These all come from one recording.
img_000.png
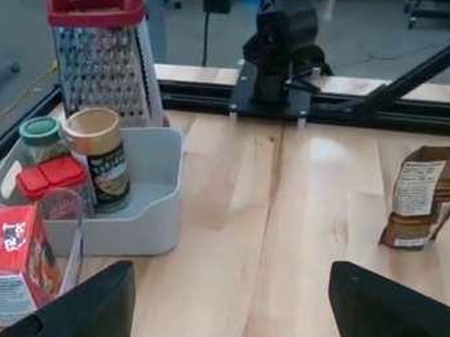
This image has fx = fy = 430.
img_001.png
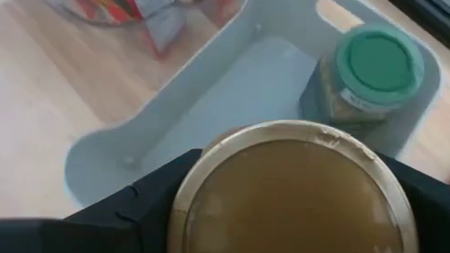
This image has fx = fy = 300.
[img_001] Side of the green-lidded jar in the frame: right.
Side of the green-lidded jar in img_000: left.
